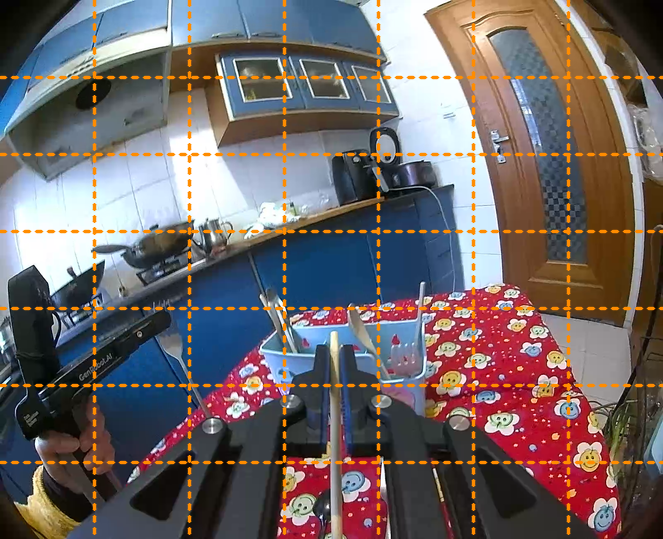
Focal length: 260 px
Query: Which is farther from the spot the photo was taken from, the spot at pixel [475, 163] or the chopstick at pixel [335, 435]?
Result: the spot at pixel [475, 163]
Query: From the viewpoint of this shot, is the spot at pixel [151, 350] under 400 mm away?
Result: no
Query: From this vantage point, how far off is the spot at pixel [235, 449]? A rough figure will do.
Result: 62 mm
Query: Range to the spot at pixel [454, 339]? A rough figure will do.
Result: 371 mm
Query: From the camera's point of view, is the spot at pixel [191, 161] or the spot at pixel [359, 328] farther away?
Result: the spot at pixel [191, 161]
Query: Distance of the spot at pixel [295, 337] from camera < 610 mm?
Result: yes
